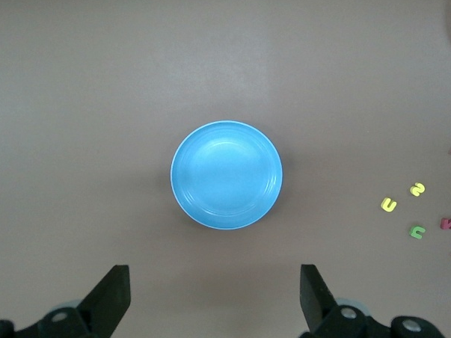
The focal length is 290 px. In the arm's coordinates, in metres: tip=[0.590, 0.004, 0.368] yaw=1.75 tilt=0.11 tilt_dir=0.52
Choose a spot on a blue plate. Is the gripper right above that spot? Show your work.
Blue plate: pixel (226, 170)
Spot straight below the gripper: (221, 158)
Offset right in the image ≈ 0.008 m
Offset up in the image ≈ -0.021 m
Image right, in the arm's axes = (cos(yaw), sin(yaw)) = (cos(1.75), sin(1.75)) = (-0.178, 0.984)
Image up, in the arm's axes = (-sin(yaw), cos(yaw)) = (-0.984, -0.178)
Move = offset right * image right + offset up * image up = 0.008 * (-0.178, 0.984) + (-0.021) * (-0.984, -0.178) = (0.019, 0.012) m
Goal = tip + move = (0.590, 0.004) + (0.019, 0.012) = (0.609, 0.016) m
Length of the move = sqrt(0.019^2 + 0.012^2) = 0.022 m
Lined up (within 0.02 m)? 0.022 >= 0.02, so no
